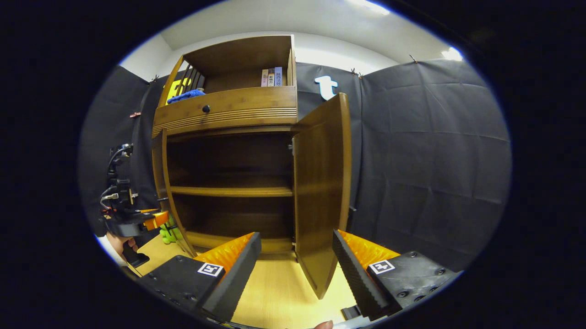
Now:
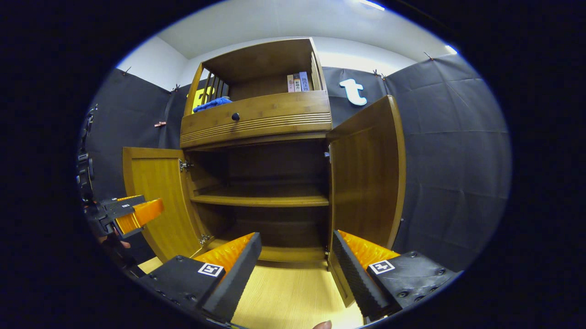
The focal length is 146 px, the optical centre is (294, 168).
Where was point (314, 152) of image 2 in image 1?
[280, 144]
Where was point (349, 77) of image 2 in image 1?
[325, 74]
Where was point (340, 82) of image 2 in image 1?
[316, 78]
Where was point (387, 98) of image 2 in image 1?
[338, 96]
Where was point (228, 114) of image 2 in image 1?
[199, 106]
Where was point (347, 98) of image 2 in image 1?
[320, 94]
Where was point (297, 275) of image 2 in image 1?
[267, 265]
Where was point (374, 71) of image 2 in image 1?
[352, 70]
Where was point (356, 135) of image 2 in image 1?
[313, 129]
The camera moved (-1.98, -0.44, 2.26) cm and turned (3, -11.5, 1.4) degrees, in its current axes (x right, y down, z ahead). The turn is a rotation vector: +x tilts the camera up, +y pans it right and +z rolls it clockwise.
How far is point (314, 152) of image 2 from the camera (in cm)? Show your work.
In image 1: (280, 144)
Lens distortion: small
Without the rotation = (280, 144) rotated by (-3, 11.5, -1.4) degrees = (309, 152)
Parallax in x = 309 - 314 = -5 px, too small to triangulate
Depth ≈ 81.0 cm
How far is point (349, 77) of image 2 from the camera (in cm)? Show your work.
In image 1: (325, 74)
Lens distortion: too large to triangulate
Depth ≈ 97.8 cm
